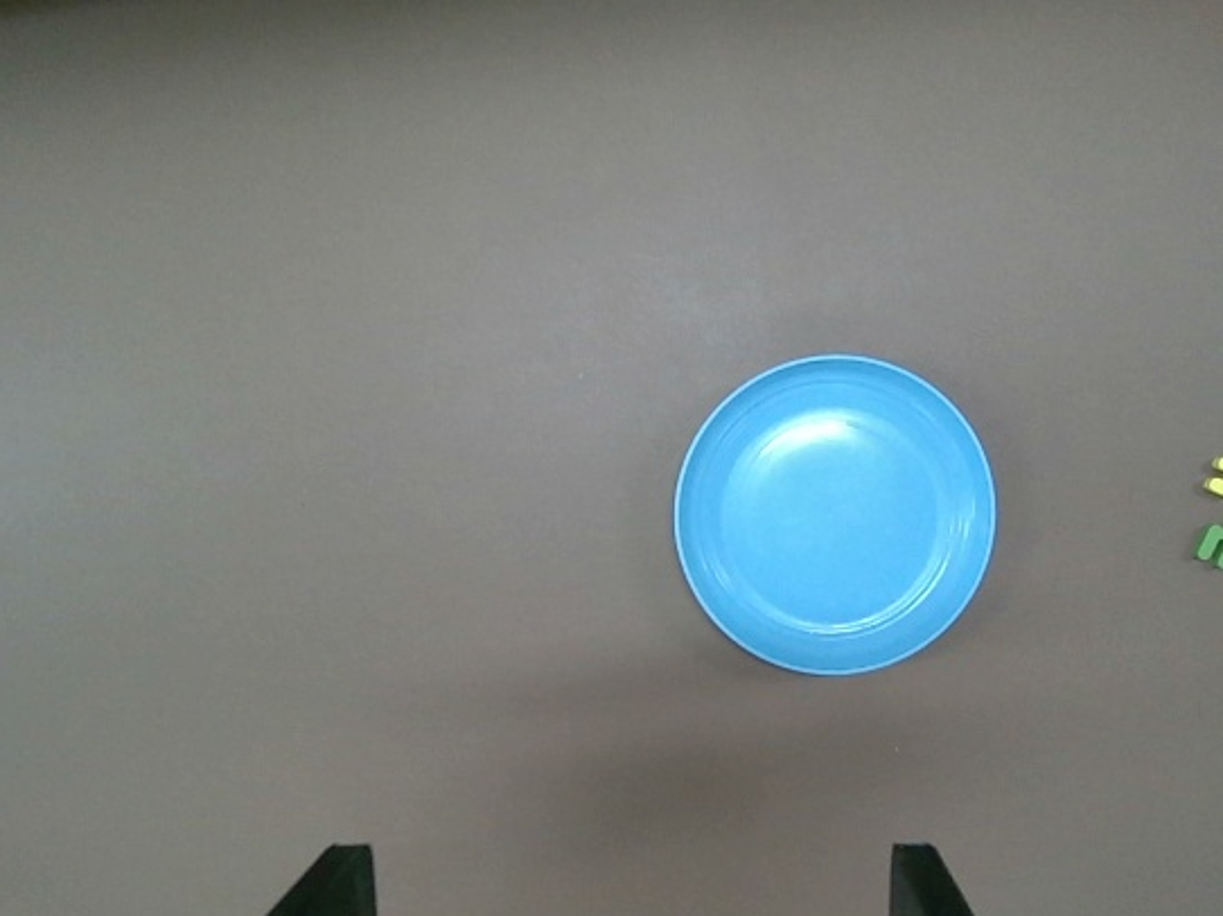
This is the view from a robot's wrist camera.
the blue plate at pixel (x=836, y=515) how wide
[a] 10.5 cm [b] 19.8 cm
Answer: [b] 19.8 cm
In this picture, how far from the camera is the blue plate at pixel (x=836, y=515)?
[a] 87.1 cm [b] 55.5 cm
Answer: [b] 55.5 cm
